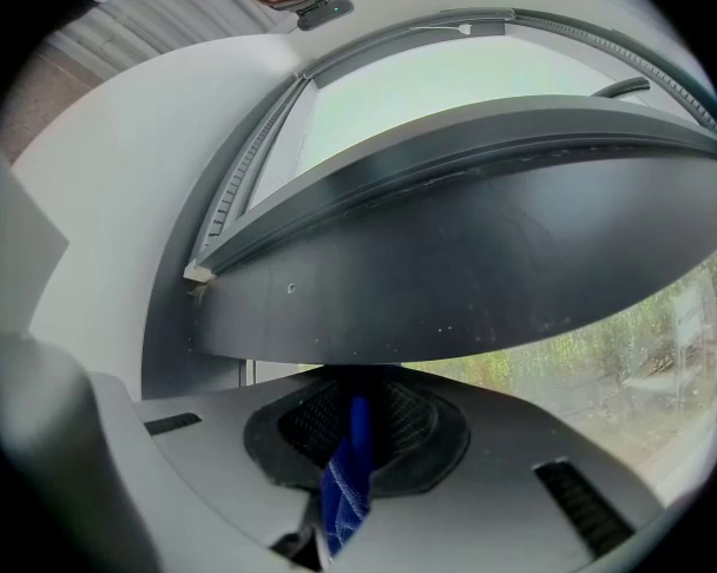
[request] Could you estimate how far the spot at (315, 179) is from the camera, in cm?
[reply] 7.3 cm
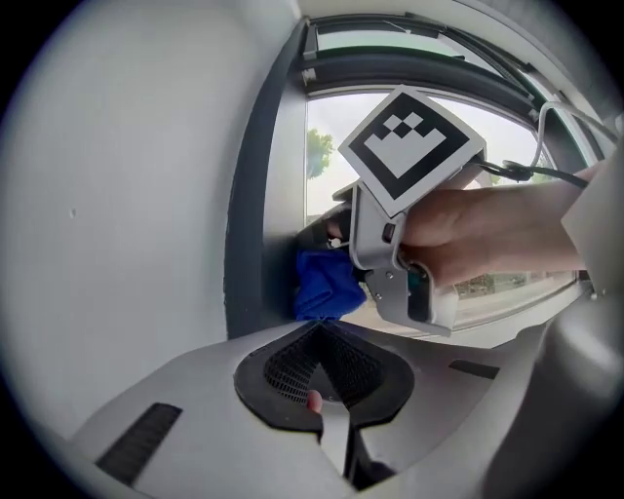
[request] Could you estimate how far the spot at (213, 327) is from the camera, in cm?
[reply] 11.5 cm
